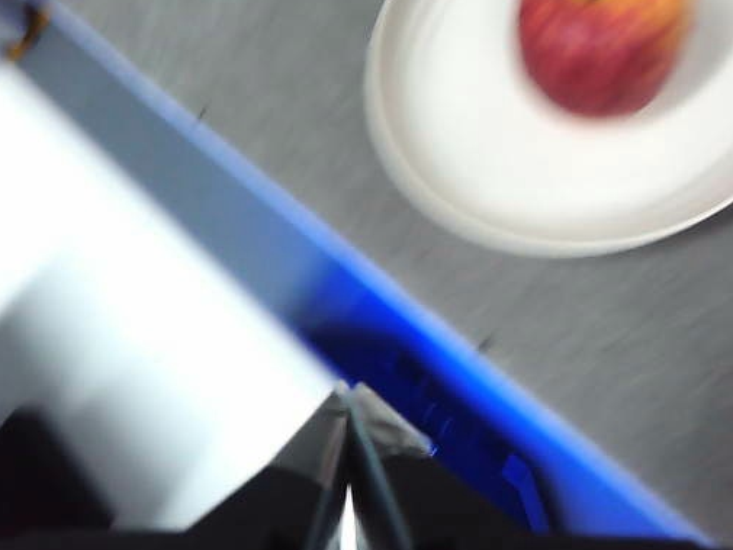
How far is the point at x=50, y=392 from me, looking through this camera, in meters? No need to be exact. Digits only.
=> 0.37
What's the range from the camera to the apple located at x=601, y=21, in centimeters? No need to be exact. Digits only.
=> 25
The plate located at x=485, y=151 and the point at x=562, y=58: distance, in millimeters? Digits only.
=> 70
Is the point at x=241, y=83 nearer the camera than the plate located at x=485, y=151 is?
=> Nope.
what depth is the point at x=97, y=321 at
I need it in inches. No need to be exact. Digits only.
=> 15
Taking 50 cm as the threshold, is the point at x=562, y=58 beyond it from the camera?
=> Nope.
